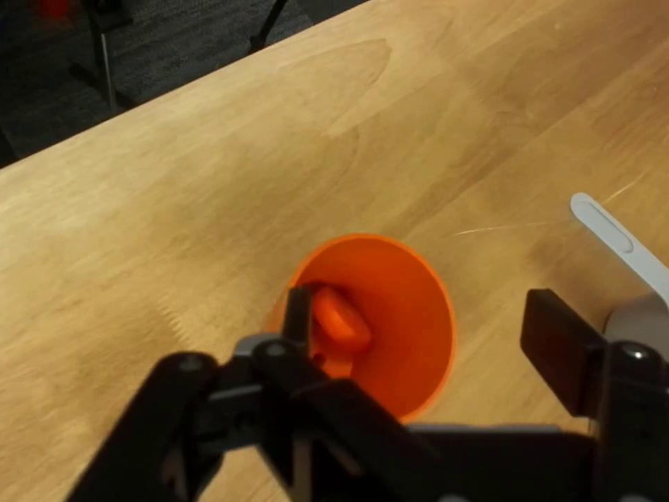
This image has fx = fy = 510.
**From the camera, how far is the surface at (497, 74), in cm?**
Estimated at 38.8 cm.

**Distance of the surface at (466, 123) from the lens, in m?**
Roughly 0.364 m from the viewpoint.

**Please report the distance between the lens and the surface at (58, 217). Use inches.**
10.0 in.

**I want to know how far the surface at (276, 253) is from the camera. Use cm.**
That's 28.8 cm.

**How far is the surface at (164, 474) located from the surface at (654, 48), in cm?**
Roughly 54.1 cm.

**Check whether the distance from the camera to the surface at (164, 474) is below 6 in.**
yes

